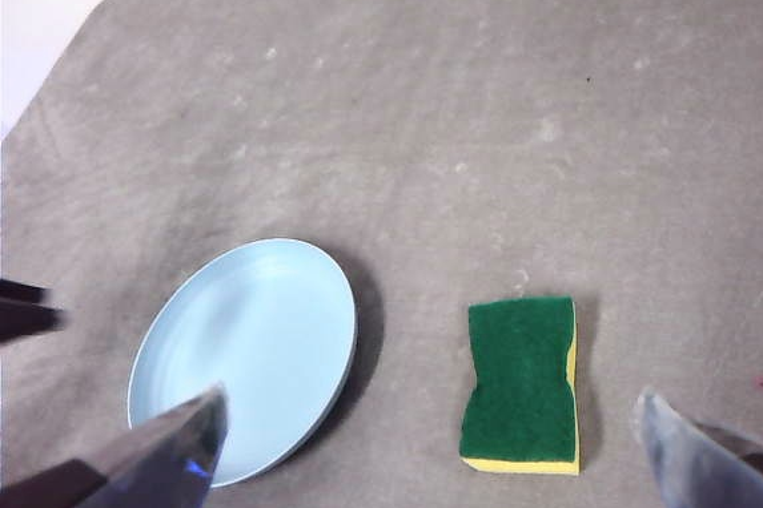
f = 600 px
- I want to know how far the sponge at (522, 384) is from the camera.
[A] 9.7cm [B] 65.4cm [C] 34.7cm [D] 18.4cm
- C
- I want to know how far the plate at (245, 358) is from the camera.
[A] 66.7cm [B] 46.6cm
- B
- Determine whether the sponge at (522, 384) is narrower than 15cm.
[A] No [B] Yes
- B
